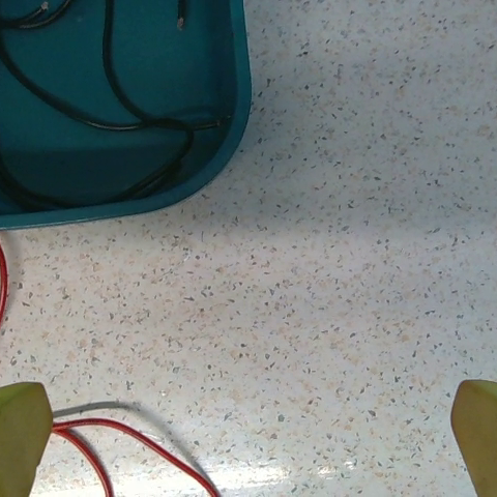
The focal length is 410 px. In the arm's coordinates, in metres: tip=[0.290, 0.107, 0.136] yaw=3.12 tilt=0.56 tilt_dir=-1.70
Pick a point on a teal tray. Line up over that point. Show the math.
Teal tray: at (188, 75)
Spot straight below the gripper: (233, 340)
Gap right in the image ~ -0.024 m
Gap up in the image ~ 0.144 m
Image right, in the arm's axes = (cos(yaw), sin(yaw)) = (cos(3.12), sin(3.12)) = (-1.000, 0.022)
Image up, in the arm's axes = (-sin(yaw), cos(yaw)) = (-0.022, -1.000)
Move = gap right * image right + gap up * image up = -0.024 * (-1.000, 0.022) + 0.144 * (-0.022, -1.000) = (0.021, -0.145) m
Target = tip + move = (0.290, 0.107) + (0.021, -0.145) = (0.311, -0.038) m
Distance to move = sqrt(0.021**2 + (-0.145)**2) = 0.147 m
Lined up to begin with (within 0.02 m)? 0.147 >= 0.02, so no
